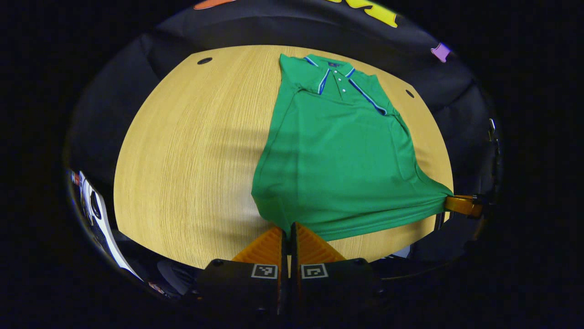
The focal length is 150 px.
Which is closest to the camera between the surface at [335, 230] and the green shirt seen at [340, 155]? The surface at [335, 230].
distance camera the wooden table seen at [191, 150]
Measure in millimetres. 221 millimetres.
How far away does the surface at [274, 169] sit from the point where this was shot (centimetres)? 22.8 centimetres.
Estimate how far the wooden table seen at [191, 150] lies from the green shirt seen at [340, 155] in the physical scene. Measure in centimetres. 27.3 centimetres.
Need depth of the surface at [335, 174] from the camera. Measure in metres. 0.241 metres.
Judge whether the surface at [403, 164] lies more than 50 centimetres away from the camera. No.
